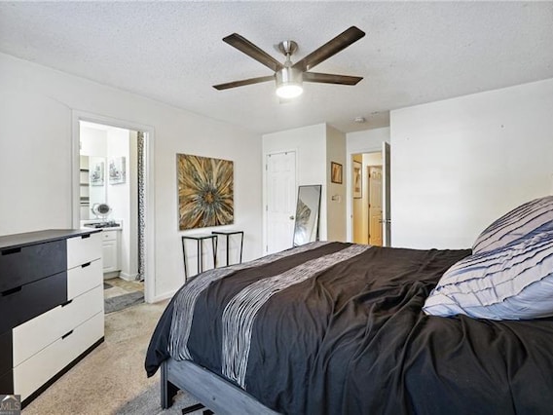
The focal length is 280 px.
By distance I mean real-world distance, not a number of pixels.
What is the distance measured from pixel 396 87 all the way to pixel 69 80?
10.9 feet

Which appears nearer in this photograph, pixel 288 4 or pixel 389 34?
pixel 288 4

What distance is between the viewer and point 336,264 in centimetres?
192

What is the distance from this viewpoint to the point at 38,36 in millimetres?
2021

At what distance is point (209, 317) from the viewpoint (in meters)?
1.37

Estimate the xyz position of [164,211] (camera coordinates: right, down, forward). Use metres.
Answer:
(-1.44, 0.06, 3.53)

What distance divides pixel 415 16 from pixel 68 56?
2.69 metres

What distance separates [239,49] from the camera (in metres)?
1.74

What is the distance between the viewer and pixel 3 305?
1559 millimetres

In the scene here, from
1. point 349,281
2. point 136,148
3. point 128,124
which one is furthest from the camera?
point 136,148

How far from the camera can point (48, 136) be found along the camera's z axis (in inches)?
97.9

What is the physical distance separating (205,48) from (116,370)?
2.53 meters

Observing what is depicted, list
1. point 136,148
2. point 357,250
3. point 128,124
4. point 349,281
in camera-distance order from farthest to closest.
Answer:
1. point 136,148
2. point 128,124
3. point 357,250
4. point 349,281

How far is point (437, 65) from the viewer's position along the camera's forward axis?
2.57m

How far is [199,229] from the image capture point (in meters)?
3.98

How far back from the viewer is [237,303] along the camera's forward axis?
1315 millimetres

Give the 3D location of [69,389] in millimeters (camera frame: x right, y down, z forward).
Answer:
(-1352, 1186, 1788)

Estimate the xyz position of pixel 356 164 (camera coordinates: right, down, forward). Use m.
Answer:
(1.60, -0.87, 5.59)

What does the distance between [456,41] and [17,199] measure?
12.4 ft

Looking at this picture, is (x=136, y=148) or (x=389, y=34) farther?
(x=136, y=148)

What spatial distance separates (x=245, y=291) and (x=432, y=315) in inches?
32.0

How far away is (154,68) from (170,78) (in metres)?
0.23

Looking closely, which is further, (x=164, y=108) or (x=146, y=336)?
(x=164, y=108)
